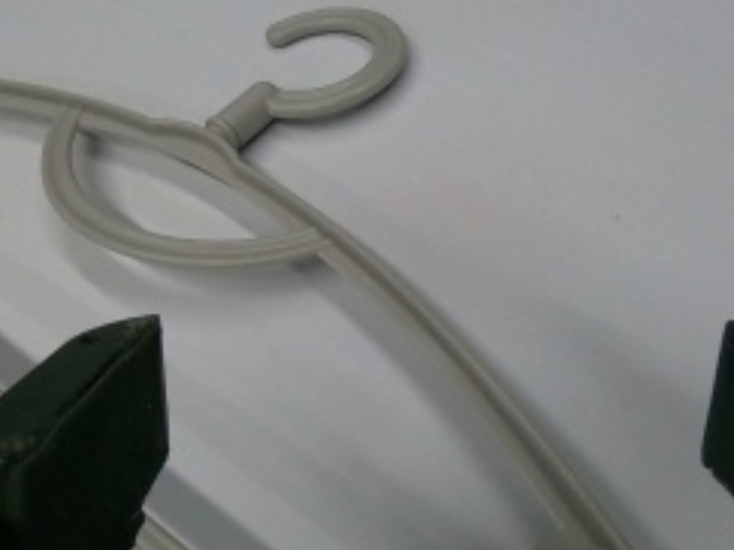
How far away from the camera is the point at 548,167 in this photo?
7.88 inches

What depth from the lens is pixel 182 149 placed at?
0.711 feet

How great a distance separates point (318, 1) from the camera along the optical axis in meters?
0.269

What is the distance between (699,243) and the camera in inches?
6.98

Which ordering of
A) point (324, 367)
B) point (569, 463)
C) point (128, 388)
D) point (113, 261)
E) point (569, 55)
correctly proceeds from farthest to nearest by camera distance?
point (569, 55) > point (113, 261) > point (324, 367) > point (569, 463) > point (128, 388)

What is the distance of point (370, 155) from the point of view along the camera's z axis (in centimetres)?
21.5

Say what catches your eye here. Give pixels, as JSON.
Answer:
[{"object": "hanger", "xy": [182, 143]}]

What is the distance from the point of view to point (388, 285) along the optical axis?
0.178m

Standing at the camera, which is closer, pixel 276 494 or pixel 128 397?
pixel 128 397

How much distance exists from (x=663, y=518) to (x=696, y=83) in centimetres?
14.2

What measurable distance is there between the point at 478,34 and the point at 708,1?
0.265 ft

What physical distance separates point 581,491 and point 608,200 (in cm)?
8.9

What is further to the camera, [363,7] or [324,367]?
[363,7]

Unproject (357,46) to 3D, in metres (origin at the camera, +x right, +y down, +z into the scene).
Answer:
(-0.003, -0.085, 0.248)

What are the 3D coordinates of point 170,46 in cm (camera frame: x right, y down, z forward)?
(-7.8, -9.1, 26.6)

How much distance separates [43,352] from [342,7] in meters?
0.166

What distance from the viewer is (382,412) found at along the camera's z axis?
0.535 ft

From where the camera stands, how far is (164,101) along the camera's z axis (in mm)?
247
